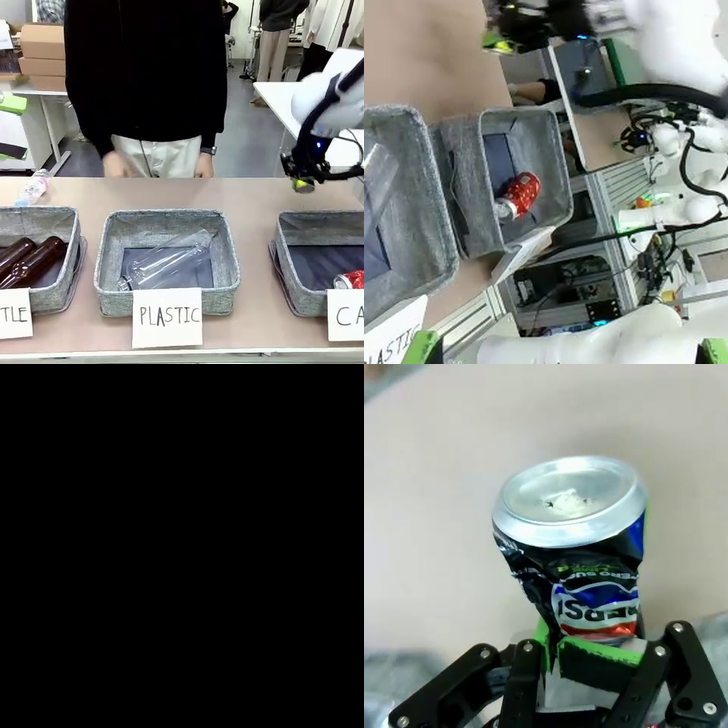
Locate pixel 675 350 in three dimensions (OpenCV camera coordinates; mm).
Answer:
(169, 213, 558)

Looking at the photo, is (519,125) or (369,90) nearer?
(369,90)

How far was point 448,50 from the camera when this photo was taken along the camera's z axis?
79.7 centimetres

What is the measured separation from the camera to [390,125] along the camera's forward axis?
54.5 cm

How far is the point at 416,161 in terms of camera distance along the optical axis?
56.4 cm

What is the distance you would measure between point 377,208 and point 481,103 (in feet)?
1.170

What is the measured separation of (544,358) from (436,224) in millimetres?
269

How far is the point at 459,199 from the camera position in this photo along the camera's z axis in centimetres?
64.7

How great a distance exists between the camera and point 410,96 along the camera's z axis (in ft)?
2.244

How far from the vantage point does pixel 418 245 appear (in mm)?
584

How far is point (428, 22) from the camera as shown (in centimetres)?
76.8

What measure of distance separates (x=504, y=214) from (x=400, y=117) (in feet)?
0.794

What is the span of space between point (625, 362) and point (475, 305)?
0.277 metres

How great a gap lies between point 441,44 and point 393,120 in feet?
0.989

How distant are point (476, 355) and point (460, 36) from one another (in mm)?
572

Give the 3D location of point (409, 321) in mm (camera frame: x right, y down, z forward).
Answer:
(-149, 150, 479)

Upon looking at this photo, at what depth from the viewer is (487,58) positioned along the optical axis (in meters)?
0.904

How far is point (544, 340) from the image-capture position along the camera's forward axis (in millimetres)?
695

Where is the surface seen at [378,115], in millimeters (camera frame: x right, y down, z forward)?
(-183, -77, 491)
